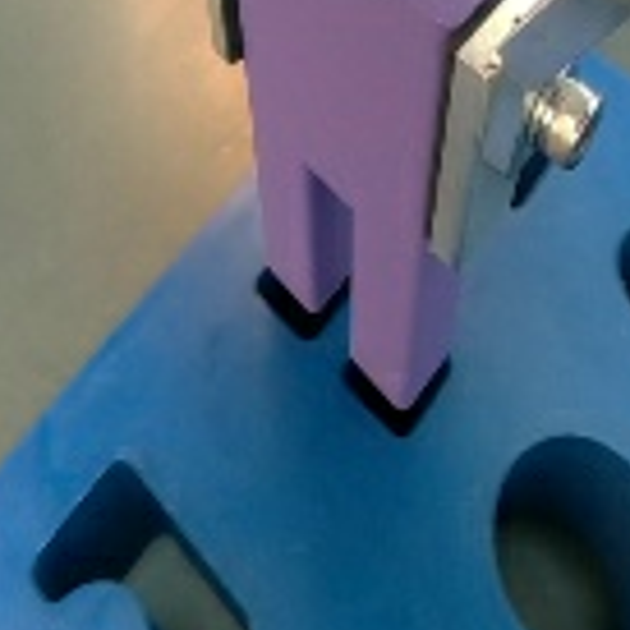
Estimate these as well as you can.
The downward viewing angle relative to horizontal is 61 deg.
